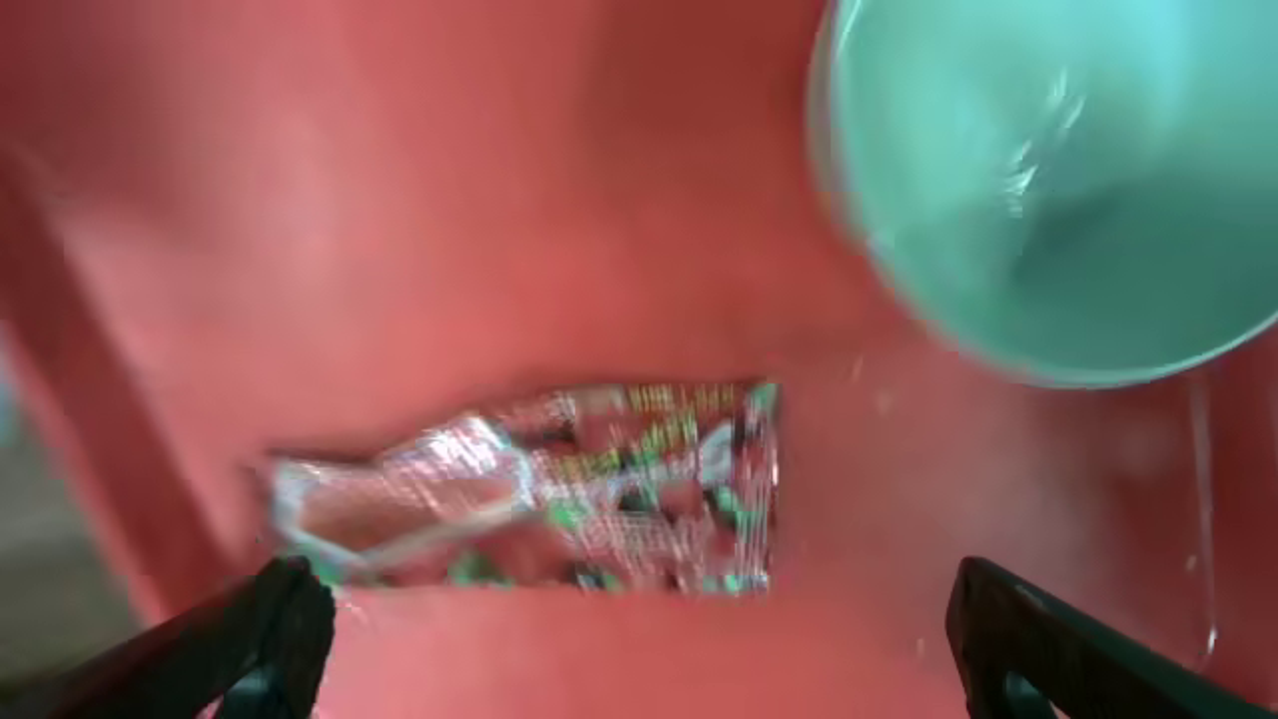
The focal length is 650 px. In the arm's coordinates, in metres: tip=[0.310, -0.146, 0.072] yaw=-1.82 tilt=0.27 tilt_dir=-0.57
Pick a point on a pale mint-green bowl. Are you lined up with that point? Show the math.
Pale mint-green bowl: at (1045, 130)
Where the gripper would land: (611, 431)
Gap right in the image ≈ 0.112 m
Gap up in the image ≈ 0.078 m
Image right, in the arm's axes = (cos(yaw), sin(yaw)) = (cos(-1.82), sin(-1.82)) = (-0.247, -0.969)
Image up, in the arm's axes = (-sin(yaw), cos(yaw)) = (0.969, -0.247)
Move = gap right * image right + gap up * image up = 0.112 * (-0.247, -0.969) + 0.078 * (0.969, -0.247) = (0.048, -0.128) m
Target = tip + move = (0.310, -0.146) + (0.048, -0.128) = (0.358, -0.274) m
Length of the move = sqrt(0.048^2 + (-0.128)^2) = 0.137 m
Lined up (within 0.02 m)? 0.137 >= 0.02, so no
